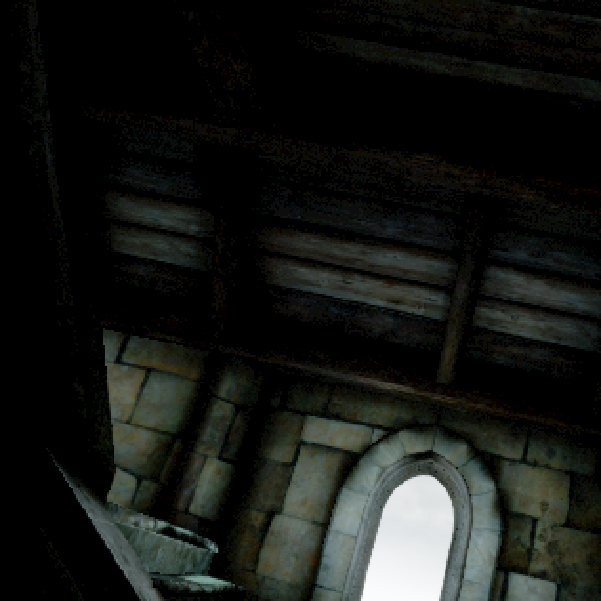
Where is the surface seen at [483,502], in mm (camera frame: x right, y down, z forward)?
(1452, 1611, 4510)

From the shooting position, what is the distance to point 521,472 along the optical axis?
4.59 meters

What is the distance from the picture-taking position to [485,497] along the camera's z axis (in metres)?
4.53

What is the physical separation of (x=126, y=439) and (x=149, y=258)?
1491 millimetres

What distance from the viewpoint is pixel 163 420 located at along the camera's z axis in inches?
200

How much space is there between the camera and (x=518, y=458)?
464cm

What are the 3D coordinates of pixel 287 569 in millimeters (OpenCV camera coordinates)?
(-94, 2095, 4584)

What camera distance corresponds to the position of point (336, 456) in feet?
16.2

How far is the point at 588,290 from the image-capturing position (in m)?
4.26

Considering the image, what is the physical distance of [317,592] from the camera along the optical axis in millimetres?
4438

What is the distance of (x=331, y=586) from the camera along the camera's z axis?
444 centimetres

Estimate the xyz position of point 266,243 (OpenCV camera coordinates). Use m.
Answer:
(-0.23, -0.41, 5.02)

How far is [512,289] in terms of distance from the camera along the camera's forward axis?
14.6 ft
